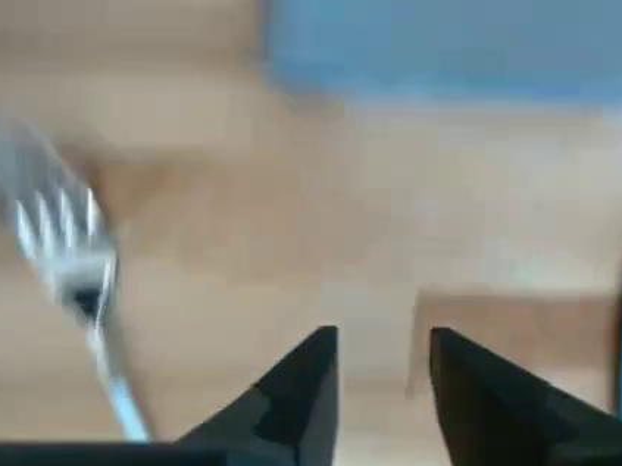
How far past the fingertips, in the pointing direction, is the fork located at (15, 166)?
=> About 53 mm along the axis.
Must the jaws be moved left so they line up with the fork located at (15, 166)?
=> Yep.
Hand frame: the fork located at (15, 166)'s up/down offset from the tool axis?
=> Approximately 35 mm up.
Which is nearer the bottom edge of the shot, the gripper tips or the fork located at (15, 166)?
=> The gripper tips are nearer the bottom of the shot than the fork located at (15, 166).
